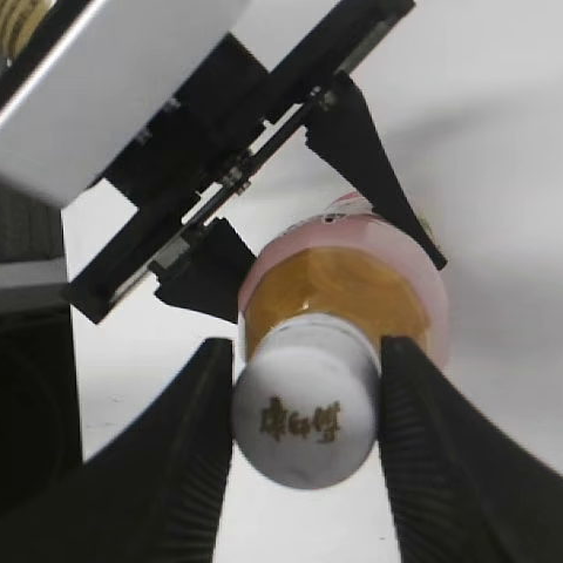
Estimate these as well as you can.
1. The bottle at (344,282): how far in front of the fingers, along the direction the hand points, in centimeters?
2.0 cm
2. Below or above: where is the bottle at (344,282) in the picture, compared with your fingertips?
above
